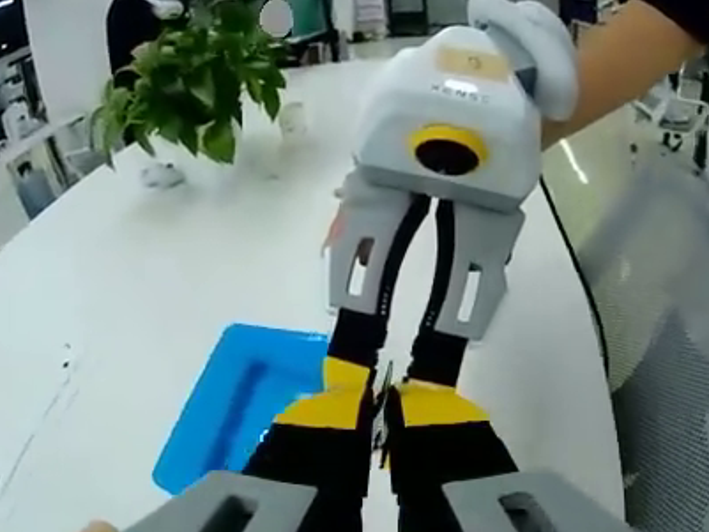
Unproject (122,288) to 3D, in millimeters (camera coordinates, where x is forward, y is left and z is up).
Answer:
(473, 339, -44)

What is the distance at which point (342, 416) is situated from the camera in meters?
0.096

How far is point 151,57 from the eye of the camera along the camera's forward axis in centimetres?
53.3

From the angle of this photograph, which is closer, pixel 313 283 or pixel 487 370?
pixel 487 370

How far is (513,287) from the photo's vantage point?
389 millimetres

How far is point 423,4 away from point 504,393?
6.720 metres

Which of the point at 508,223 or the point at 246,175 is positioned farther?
the point at 246,175

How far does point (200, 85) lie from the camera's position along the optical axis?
0.481m

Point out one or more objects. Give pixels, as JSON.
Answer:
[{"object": "tweezers", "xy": [382, 403]}]

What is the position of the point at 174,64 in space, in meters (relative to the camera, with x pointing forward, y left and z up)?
(0.505, 0.310, 0.324)

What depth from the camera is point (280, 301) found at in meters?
0.426

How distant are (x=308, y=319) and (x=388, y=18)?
6.666 metres

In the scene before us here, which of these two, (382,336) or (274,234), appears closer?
(382,336)

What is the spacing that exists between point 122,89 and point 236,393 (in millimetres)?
562

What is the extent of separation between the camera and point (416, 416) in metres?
0.094

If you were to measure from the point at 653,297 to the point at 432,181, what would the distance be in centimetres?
33.1

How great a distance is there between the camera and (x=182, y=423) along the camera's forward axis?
10.03 inches

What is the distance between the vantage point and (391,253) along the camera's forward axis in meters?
0.169
